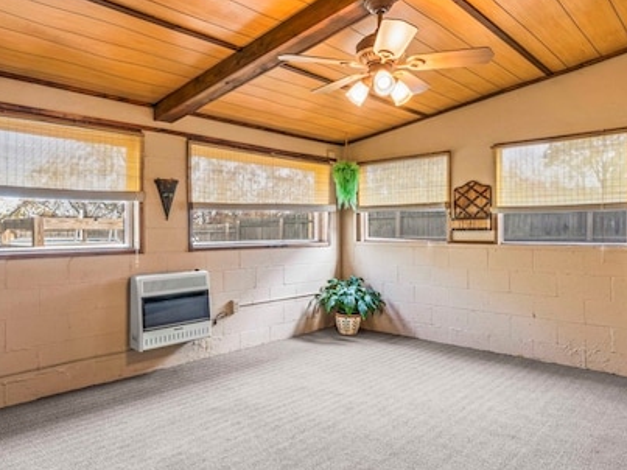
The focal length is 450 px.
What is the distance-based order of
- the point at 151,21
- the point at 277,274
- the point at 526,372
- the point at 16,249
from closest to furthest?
the point at 151,21, the point at 16,249, the point at 526,372, the point at 277,274

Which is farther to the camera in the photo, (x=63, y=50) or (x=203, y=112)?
(x=203, y=112)

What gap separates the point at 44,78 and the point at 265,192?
231 centimetres

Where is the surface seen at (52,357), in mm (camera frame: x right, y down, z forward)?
(-1980, 921, 3377)

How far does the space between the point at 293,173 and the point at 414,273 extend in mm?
1796

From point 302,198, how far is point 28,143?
285cm

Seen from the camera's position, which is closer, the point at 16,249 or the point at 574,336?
the point at 16,249

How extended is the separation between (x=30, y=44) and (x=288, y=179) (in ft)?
9.39

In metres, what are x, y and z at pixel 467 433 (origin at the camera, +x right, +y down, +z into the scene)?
(0.95, 1.22, 2.81)

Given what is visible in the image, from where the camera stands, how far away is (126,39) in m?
2.90

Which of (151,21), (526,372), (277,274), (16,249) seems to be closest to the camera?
(151,21)

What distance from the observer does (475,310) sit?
4682 mm

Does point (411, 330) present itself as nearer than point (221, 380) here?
No

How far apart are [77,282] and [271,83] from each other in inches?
89.5

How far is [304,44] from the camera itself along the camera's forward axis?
2.89 metres

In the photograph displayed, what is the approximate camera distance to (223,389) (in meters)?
3.53

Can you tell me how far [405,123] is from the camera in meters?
5.16

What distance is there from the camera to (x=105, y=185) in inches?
144

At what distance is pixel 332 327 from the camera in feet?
18.5

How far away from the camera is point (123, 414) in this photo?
120 inches

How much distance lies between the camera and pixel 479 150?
4637mm

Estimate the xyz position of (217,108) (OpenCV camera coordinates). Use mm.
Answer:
(-920, -1207, 4227)

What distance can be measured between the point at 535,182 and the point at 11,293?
4.51 metres
